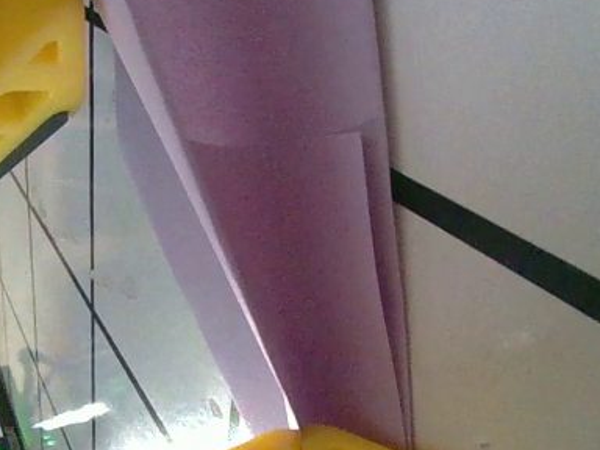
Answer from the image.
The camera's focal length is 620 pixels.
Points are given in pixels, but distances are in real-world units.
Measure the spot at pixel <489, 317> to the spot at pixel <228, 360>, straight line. 7 centimeters
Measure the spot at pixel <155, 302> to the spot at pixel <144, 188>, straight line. 3 centimeters
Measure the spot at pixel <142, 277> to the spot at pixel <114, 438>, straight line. 8 centimeters
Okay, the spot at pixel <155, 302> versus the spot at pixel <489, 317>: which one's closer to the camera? the spot at pixel <489, 317>
